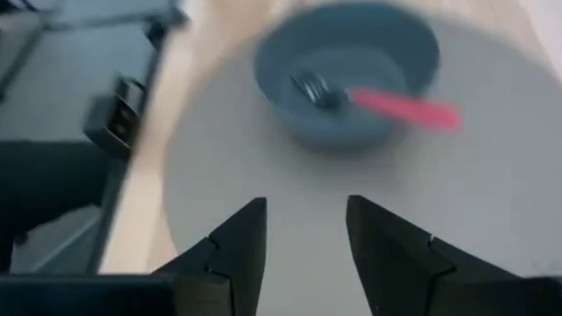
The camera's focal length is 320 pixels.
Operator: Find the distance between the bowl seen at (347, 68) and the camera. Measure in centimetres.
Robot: Estimated at 35.1 centimetres.
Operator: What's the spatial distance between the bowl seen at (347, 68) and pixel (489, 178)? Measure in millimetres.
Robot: Estimated: 174 millimetres.
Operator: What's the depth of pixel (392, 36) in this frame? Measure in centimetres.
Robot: Somewhere near 32.1 centimetres.
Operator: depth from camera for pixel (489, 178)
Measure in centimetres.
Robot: 26.7 centimetres or so.
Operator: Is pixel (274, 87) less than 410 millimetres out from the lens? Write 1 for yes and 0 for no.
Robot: 1
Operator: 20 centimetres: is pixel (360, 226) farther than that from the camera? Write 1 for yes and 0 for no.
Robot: 0
